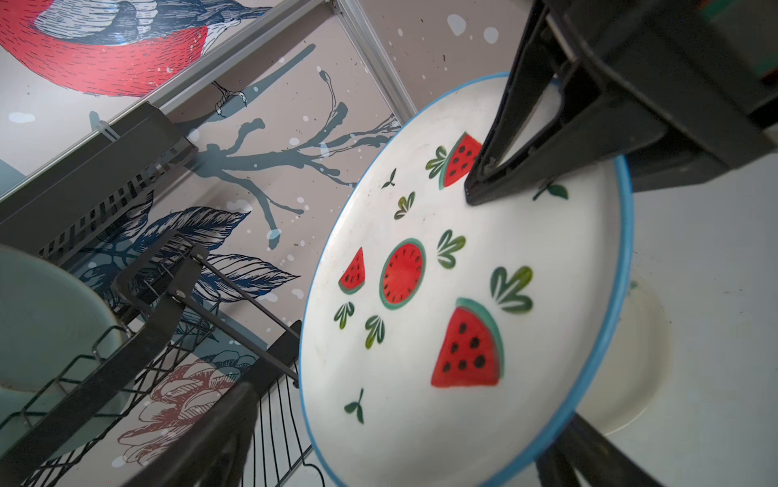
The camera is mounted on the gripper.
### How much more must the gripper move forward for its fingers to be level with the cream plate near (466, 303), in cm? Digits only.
3.2

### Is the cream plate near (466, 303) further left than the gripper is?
nope

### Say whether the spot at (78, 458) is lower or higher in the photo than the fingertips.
lower

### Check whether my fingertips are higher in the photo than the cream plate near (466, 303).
nope

